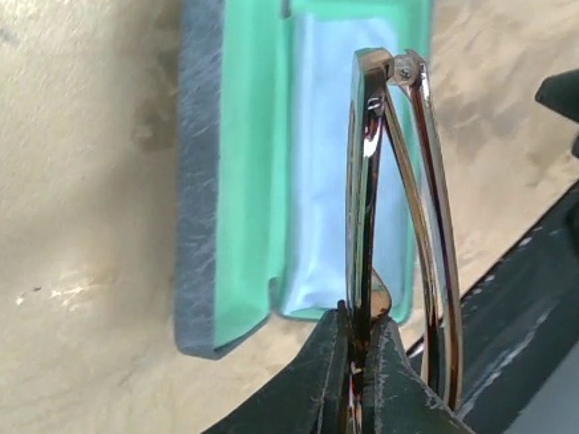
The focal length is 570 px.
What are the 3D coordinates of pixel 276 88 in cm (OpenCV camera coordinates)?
(-0.4, -5.7, 26.1)

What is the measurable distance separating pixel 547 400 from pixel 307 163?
0.292m

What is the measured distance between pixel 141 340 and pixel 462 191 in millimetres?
206

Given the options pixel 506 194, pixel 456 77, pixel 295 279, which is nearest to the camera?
pixel 295 279

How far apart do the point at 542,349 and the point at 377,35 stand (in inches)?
10.71

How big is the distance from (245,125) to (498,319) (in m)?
0.238

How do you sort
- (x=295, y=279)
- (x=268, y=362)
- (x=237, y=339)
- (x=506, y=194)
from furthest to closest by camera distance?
(x=506, y=194), (x=268, y=362), (x=295, y=279), (x=237, y=339)

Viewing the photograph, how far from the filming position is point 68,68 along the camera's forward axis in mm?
235

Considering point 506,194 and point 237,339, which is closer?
point 237,339

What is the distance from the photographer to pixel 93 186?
0.244 meters

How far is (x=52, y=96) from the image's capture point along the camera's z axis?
23.4 centimetres

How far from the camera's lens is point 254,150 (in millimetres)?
253

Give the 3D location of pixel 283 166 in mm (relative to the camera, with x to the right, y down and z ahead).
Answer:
(-2, -23, 267)

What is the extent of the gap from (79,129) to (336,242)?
0.121 metres

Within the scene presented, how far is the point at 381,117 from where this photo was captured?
10.5 cm

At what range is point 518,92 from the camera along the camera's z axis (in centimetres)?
36.5

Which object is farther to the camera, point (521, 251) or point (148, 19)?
point (521, 251)

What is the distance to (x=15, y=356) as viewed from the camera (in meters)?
0.238

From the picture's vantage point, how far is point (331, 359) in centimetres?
10.9

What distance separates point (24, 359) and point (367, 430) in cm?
19.9

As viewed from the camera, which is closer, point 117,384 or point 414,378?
point 414,378

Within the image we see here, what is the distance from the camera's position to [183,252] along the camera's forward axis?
0.706 feet

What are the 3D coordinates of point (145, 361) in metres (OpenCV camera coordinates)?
(-0.062, 0.064, 0.263)
